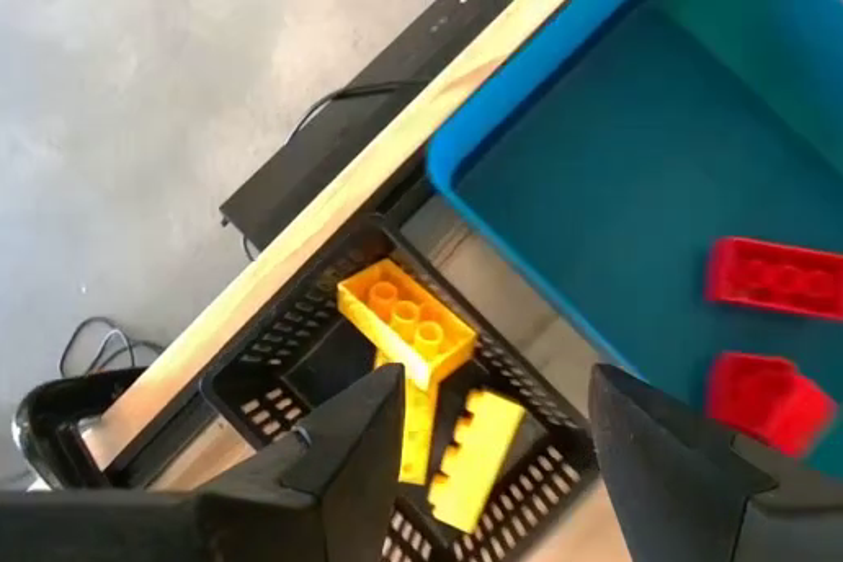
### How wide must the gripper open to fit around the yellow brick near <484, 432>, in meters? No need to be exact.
0.03 m

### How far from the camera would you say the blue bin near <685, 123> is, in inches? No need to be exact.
12 in

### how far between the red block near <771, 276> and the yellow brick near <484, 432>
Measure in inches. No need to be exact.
7 in

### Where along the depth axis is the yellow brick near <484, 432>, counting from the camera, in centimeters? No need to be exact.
25 cm

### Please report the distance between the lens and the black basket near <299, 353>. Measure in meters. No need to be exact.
0.28 m

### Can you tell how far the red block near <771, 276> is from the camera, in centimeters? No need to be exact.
27 cm

